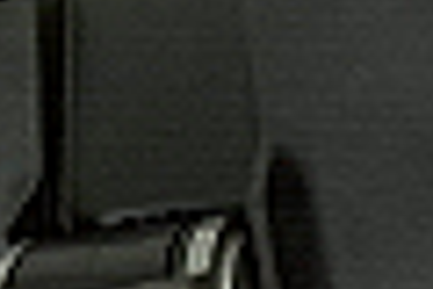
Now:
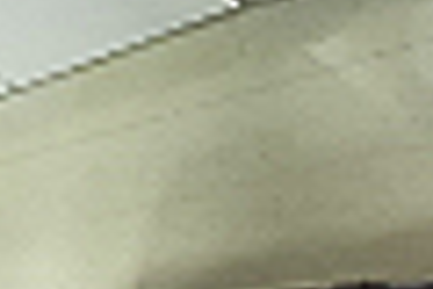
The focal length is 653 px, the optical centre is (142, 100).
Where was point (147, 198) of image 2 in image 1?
out of view
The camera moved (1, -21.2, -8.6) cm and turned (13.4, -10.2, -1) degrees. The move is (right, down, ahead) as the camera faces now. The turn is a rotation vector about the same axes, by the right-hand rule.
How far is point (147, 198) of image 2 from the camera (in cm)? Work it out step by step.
Same point in image 1: out of view, so can't triangulate
Estimated depth ≈ 108.5 cm
